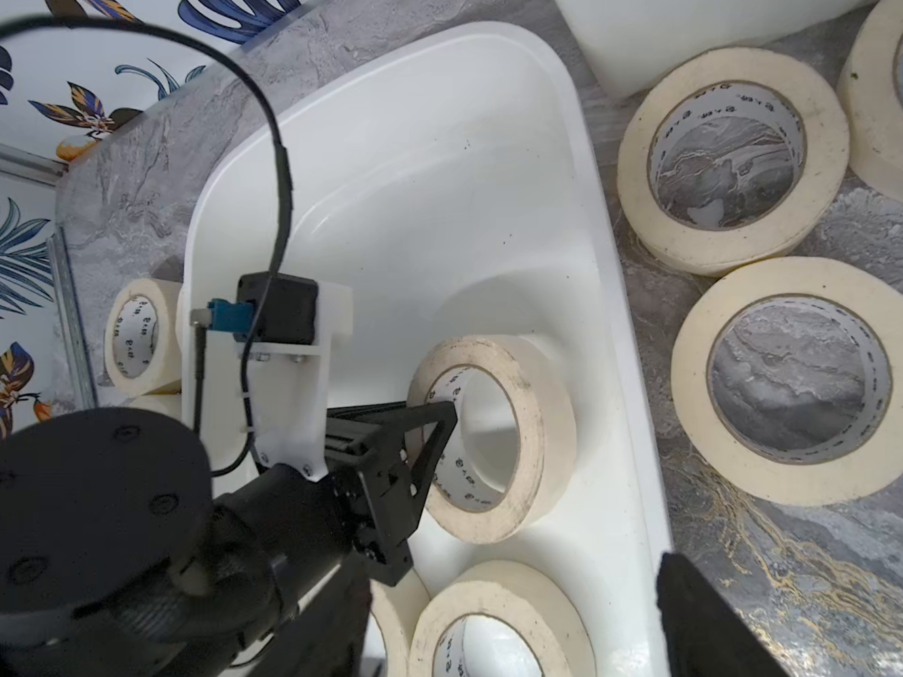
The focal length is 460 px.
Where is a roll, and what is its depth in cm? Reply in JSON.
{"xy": [732, 163], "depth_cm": 28.6}
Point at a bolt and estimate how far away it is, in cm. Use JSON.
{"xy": [25, 571], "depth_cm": 12.4}
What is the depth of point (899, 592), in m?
0.234
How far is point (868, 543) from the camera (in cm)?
24.1
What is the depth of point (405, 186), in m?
0.389
